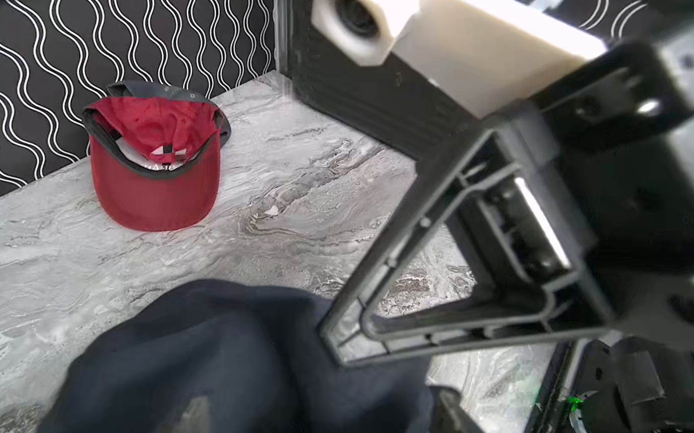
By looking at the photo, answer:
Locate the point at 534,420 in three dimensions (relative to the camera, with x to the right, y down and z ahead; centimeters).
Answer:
(19.9, 20.5, 37.6)

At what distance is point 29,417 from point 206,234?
25.7 cm

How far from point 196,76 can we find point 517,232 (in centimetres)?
70.5

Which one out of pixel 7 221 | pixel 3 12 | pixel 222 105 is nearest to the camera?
pixel 3 12

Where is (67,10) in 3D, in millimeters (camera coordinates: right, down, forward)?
(-390, -268, 445)

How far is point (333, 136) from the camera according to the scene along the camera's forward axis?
65.1 centimetres

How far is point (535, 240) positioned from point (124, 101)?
58.5cm

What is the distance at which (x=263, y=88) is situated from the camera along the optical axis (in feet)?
2.405

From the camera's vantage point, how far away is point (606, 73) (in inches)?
3.72

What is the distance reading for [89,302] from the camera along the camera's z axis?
0.381m

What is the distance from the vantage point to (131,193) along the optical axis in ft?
1.450

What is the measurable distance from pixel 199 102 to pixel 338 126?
10.24 inches

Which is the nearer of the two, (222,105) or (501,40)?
(501,40)

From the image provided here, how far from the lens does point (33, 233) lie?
42.9cm

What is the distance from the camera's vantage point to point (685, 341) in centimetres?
10.0

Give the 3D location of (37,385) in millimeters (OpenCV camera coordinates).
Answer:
(-320, 165, 320)

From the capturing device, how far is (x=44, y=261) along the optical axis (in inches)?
15.97

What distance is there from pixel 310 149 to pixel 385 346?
0.536 metres

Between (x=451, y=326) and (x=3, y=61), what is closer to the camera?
(x=451, y=326)

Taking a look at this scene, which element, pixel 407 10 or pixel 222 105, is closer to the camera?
pixel 407 10

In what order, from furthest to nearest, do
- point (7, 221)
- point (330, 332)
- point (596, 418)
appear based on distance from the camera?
1. point (7, 221)
2. point (596, 418)
3. point (330, 332)

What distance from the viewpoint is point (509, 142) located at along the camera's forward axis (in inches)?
4.14

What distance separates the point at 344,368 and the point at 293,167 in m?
0.497
